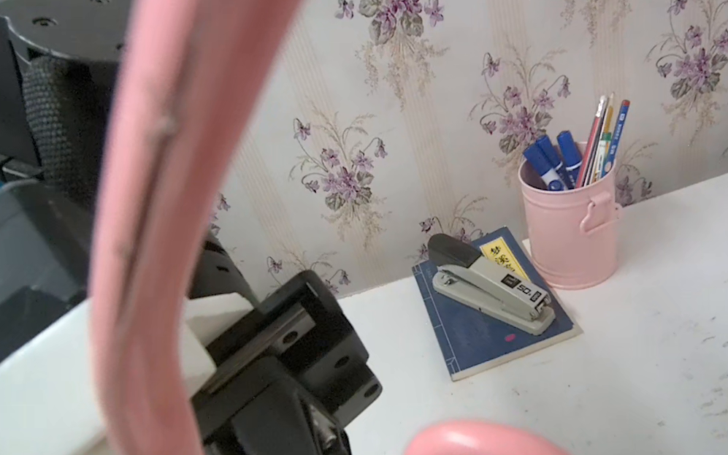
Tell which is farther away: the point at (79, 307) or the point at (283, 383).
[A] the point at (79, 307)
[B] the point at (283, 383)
B
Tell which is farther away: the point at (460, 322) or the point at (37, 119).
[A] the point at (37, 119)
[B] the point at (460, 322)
B
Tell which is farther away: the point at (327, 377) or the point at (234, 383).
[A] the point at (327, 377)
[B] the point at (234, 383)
A
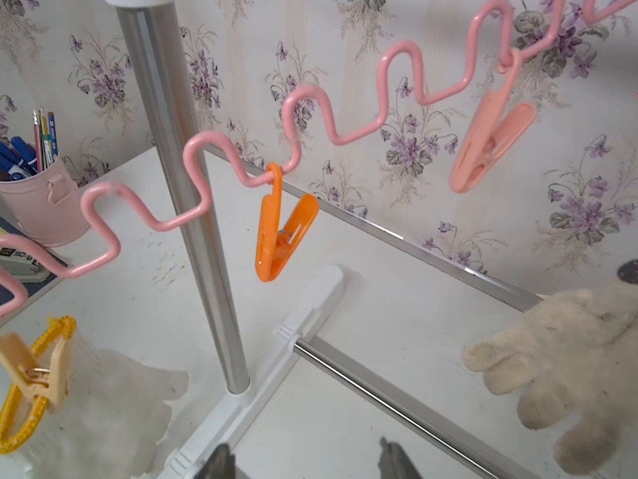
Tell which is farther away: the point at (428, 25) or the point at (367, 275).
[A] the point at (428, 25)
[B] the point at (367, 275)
B
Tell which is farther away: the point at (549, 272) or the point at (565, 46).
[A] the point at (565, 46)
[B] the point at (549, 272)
B
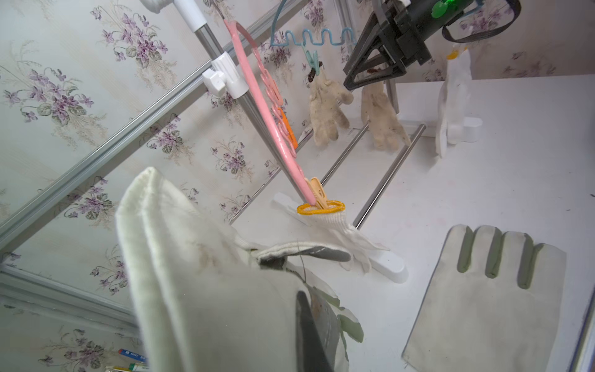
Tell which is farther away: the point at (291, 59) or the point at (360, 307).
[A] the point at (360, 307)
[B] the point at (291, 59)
B
